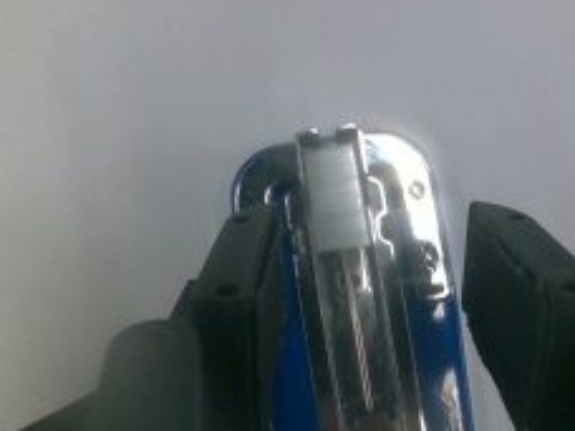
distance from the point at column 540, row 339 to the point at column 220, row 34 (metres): 0.138
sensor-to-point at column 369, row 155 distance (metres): 0.145
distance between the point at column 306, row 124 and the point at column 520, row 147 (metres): 0.065
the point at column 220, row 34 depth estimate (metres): 0.173
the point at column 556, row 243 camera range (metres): 0.081
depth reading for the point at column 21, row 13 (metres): 0.180
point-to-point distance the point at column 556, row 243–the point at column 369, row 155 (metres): 0.070
